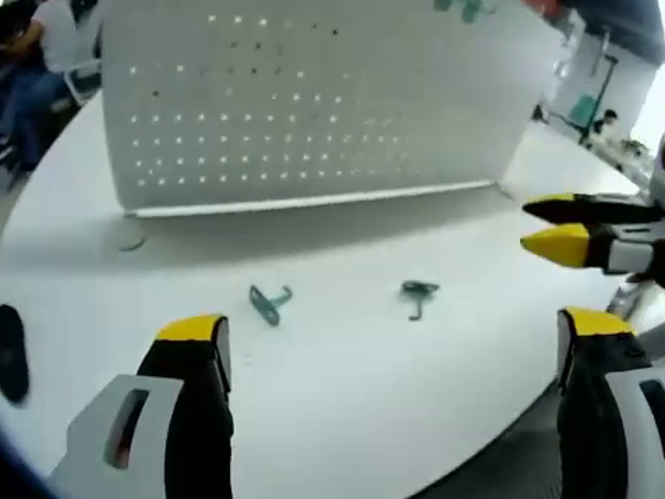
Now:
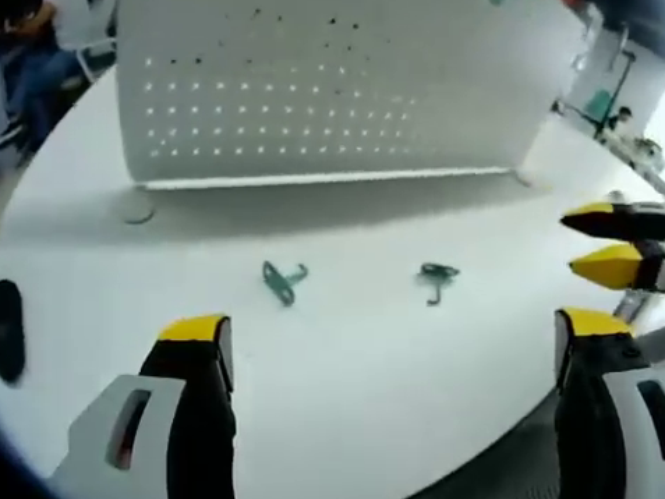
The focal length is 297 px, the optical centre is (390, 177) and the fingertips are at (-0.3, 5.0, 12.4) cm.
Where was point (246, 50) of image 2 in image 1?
[225, 79]
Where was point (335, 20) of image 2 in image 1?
[310, 46]
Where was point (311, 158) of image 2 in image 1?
[292, 183]
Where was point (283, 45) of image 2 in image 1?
[261, 72]
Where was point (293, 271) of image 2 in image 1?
[278, 293]
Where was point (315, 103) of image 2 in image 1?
[293, 130]
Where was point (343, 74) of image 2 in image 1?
[319, 100]
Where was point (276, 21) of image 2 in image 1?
[255, 48]
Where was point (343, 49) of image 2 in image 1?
[318, 75]
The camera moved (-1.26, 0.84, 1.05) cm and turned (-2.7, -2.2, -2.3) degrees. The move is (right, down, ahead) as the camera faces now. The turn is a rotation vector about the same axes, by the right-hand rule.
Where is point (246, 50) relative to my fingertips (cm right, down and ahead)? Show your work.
In image 1: (225, 79)
Lens distortion: too large to triangulate
Estimated depth ≈ 24.2 cm
Right of the camera ≈ -13.8 cm
Down from the camera ≈ -12.2 cm
From the fingertips = (right, down, depth) - fingertips = (-13.8, -12.2, 24.2) - (-0.3, 5.0, 12.4) = (-13.5, -17.2, 11.8) cm
Between the fingers? no
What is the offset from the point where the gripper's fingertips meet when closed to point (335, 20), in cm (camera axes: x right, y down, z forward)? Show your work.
In image 1: (310, 46)
Lens distortion: too large to triangulate
Estimated depth ≈ 26.7 cm
Right of the camera ≈ -5.6 cm
Down from the camera ≈ -16.0 cm
From the fingertips = (right, down, depth) - fingertips = (-5.6, -16.0, 26.7) - (-0.3, 5.0, 12.4) = (-5.3, -21.0, 14.3) cm
Between the fingers? no
